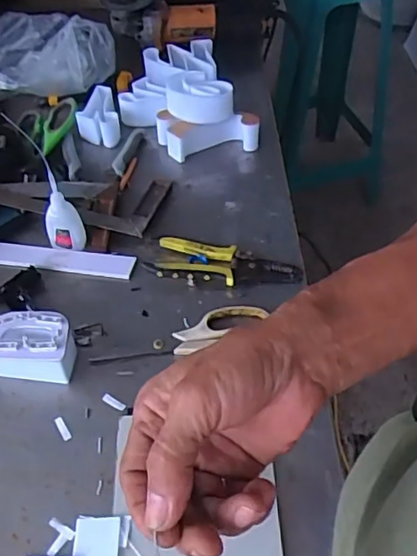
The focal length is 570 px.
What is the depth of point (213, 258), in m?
0.628
